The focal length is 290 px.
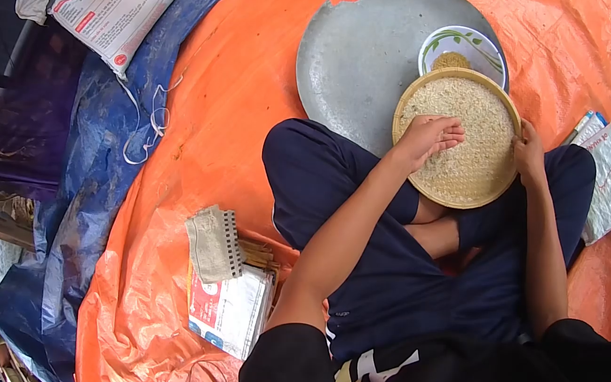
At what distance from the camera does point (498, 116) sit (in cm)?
46.7

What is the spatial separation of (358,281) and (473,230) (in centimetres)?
24.3

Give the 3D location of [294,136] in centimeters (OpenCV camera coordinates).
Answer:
(-1.8, -8.8, 46.3)

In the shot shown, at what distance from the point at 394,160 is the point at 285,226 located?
0.207 m

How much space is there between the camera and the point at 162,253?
776 millimetres

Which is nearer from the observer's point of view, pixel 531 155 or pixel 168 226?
pixel 531 155

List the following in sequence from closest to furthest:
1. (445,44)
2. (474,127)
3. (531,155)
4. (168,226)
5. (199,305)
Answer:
(531,155)
(474,127)
(445,44)
(199,305)
(168,226)

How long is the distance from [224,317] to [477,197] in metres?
0.643

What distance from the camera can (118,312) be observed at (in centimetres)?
86.6

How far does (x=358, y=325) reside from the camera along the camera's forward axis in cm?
40.6

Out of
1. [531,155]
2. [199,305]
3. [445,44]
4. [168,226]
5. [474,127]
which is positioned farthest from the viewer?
[168,226]

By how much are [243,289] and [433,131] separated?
522 mm

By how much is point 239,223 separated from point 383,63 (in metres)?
0.509

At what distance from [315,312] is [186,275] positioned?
1.794ft

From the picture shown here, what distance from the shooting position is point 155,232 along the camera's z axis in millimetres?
767

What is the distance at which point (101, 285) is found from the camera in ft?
2.627

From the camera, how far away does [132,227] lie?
0.841m

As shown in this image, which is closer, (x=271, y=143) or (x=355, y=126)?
(x=271, y=143)

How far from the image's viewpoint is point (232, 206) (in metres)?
0.703

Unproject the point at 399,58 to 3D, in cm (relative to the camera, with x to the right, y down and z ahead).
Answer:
(22.0, -30.7, 60.0)

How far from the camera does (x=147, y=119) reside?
0.830 metres

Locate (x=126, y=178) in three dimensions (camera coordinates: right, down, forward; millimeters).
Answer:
(-566, -35, 791)

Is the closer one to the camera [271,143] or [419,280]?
[419,280]
